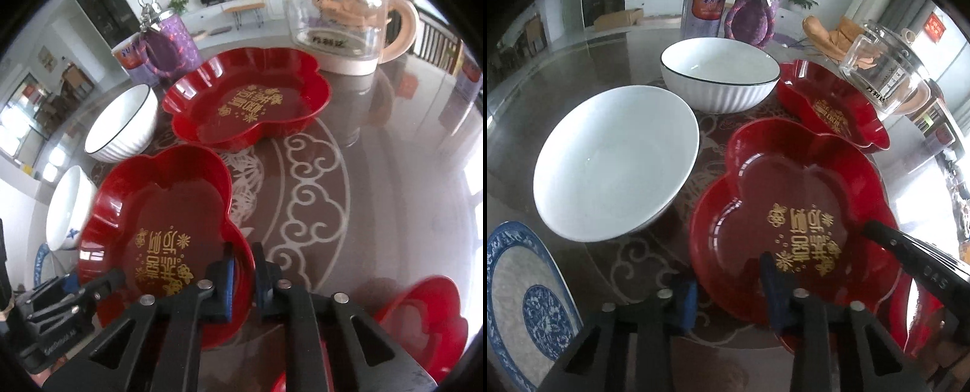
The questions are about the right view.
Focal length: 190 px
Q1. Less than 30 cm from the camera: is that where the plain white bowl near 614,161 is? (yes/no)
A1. yes

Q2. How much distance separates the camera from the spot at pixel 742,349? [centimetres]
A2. 10.6 cm

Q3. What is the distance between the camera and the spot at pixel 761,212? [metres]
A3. 0.143 m

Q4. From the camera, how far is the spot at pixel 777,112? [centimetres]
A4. 21.0 cm

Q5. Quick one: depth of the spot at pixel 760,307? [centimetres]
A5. 10.7 cm

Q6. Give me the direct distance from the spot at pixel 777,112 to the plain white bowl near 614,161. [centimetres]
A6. 18.3 cm

